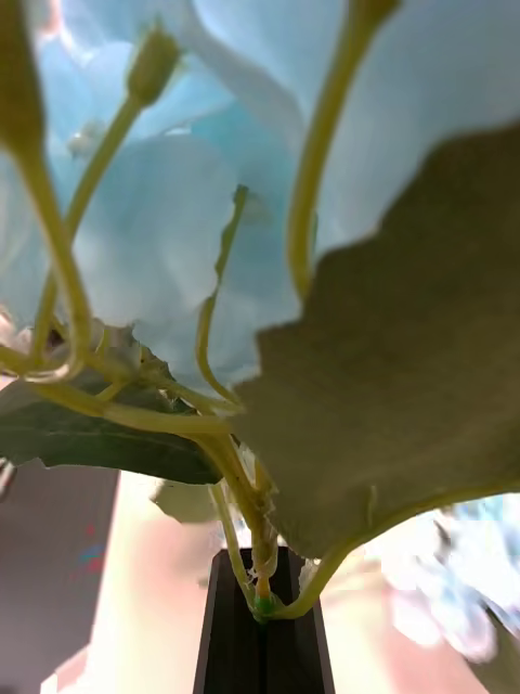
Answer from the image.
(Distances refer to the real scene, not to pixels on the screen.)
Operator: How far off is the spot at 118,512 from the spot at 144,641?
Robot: About 9.0 in.
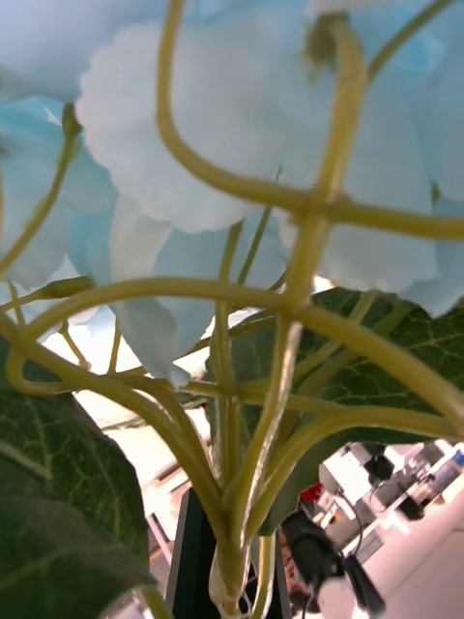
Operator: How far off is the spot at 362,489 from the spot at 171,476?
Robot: About 104.0 in.
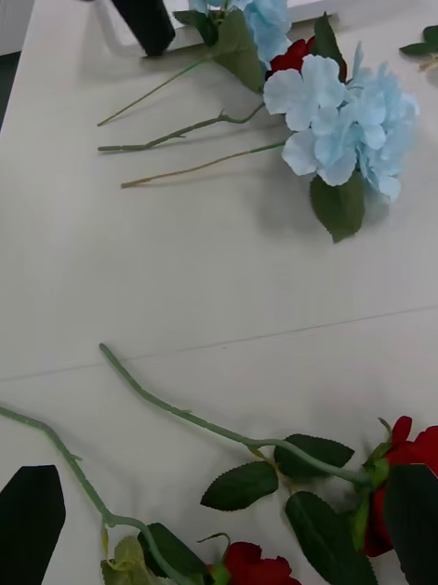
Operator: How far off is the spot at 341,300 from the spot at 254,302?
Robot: About 3.0 in.
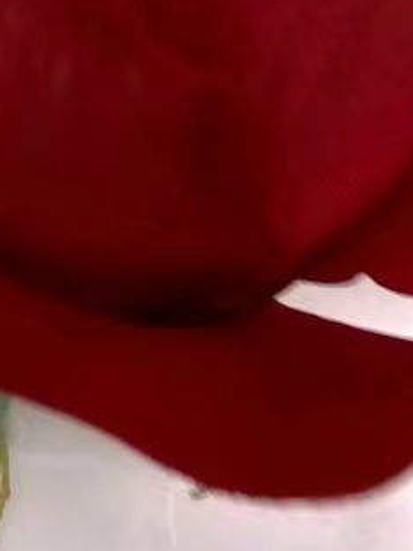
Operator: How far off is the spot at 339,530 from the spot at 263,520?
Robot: About 0.7 in.
